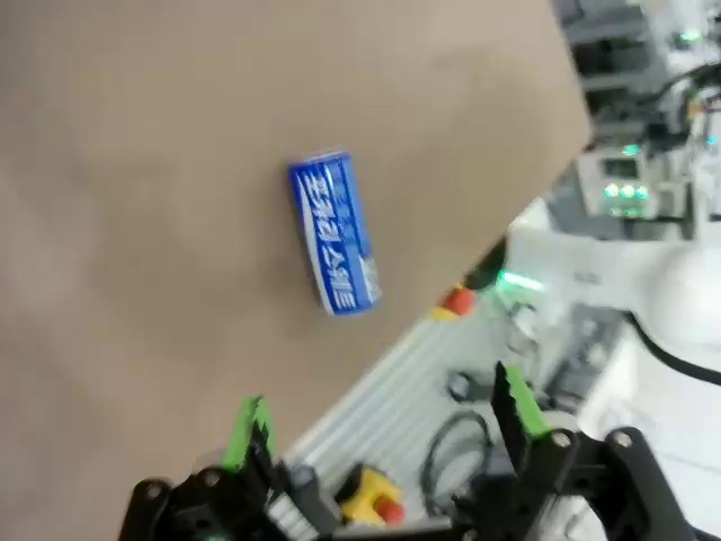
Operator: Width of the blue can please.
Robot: 0.050 metres.
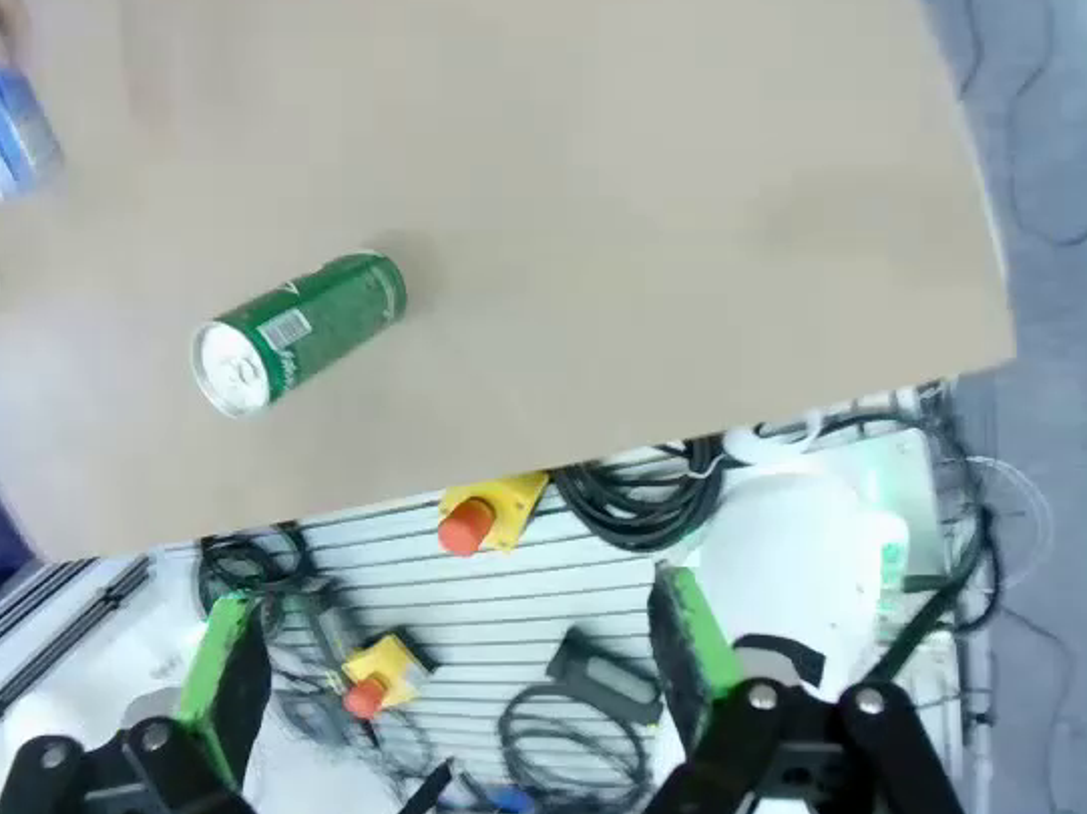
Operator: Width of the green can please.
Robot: 0.046 metres.
